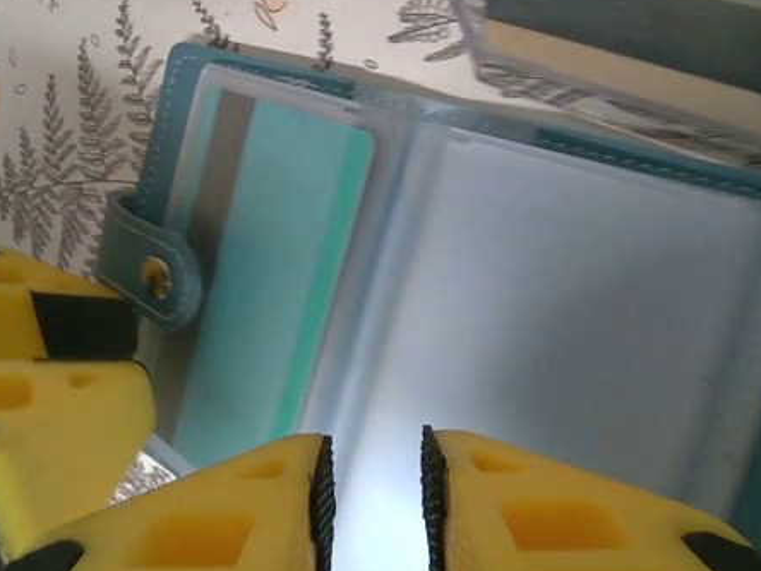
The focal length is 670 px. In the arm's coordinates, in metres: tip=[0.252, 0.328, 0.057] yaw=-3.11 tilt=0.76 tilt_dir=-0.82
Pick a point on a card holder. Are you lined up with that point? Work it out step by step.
Card holder: at (389, 263)
Going straight down, the gripper lands at: (464, 423)
Error right in the image ≈ -0.014 m
Error up in the image ≈ 0.028 m
Image right, in the arm's axes = (cos(yaw), sin(yaw)) = (cos(-3.11), sin(-3.11)) = (-1.000, -0.032)
Image up, in the arm's axes = (-sin(yaw), cos(yaw)) = (0.032, -1.000)
Move = error right × image right + error up × image up = -0.014 × (-1.000, -0.032) + 0.028 × (0.032, -1.000) = (0.015, -0.028) m
Target = tip + move = (0.252, 0.328) + (0.015, -0.028) = (0.267, 0.300) m
Distance to move = √(0.015² + (-0.028)²) = 0.032 m
Lined up (within 0.02 m)? 0.032 ≥ 0.02, so no
